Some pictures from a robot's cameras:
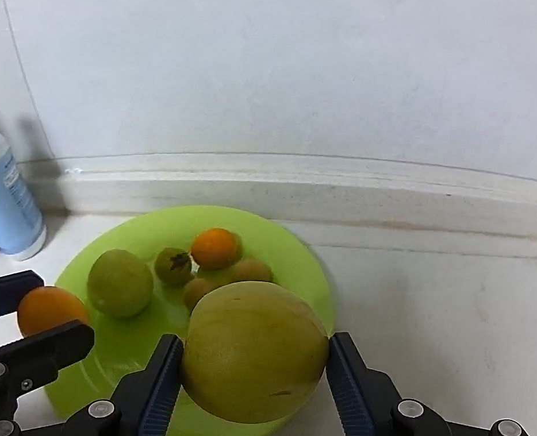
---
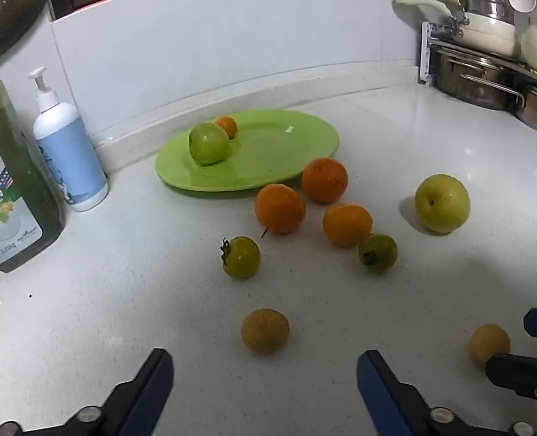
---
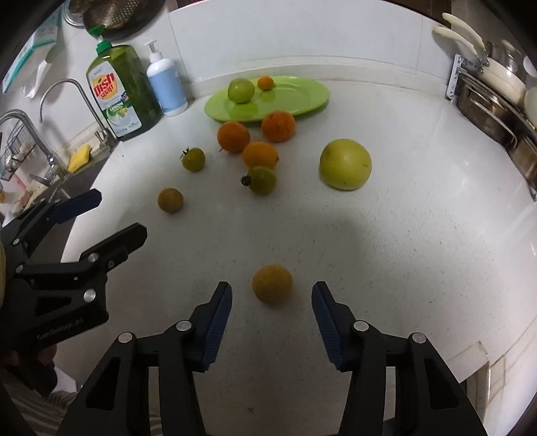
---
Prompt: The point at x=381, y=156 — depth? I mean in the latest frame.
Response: 21.8 cm.

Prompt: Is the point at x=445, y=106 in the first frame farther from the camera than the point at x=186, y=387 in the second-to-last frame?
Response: Yes.

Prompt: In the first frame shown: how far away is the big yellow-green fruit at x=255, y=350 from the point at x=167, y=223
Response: 22.9 cm.

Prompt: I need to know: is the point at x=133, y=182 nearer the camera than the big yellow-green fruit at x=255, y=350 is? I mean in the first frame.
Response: No.

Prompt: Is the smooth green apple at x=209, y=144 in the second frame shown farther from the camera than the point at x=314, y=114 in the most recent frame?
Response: Yes.

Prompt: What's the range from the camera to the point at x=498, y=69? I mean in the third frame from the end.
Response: 22.2 cm.

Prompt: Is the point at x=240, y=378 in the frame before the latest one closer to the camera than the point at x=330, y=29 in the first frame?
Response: Yes.

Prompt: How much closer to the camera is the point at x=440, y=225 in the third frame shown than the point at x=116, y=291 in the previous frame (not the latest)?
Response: 6.6 cm.

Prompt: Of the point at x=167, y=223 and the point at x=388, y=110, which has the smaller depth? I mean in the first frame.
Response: The point at x=388, y=110.

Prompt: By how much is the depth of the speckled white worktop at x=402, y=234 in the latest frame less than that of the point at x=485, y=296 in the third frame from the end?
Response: 9.6 cm.

